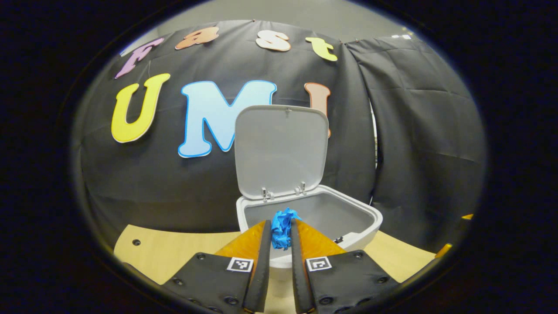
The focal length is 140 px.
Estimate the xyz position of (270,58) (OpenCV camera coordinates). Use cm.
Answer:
(-3.5, -57.2, 50.3)

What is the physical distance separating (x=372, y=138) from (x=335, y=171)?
34.3cm

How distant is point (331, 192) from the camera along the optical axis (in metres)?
0.295

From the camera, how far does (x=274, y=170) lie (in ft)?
0.967

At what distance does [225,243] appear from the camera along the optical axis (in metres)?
0.445

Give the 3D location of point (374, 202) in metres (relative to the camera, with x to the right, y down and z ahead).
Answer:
(0.602, 0.288, 0.675)

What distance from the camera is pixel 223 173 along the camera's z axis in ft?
1.652

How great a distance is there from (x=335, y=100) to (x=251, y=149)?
67.5 cm

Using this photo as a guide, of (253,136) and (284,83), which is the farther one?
(284,83)

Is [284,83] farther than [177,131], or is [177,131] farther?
[284,83]

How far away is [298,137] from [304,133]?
0.017 meters

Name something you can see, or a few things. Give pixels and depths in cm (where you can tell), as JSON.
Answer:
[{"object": "bin", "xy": [348, 237]}, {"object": "crumpled paper", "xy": [283, 226], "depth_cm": 12.4}]

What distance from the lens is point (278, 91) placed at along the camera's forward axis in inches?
21.64

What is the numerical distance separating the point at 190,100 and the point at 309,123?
1.487 ft

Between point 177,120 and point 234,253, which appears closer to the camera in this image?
point 234,253

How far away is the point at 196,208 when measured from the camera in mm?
482

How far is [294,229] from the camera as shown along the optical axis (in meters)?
0.112

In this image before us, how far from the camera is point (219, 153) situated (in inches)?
19.24
